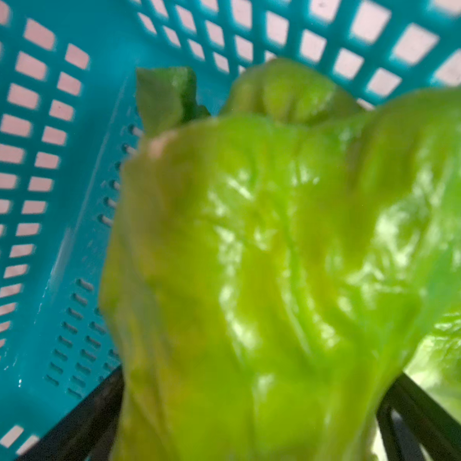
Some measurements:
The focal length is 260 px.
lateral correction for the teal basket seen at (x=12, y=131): Left: 9 cm.
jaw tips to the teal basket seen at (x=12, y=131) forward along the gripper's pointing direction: 4 cm.
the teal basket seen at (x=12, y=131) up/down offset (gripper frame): Up: 7 cm.
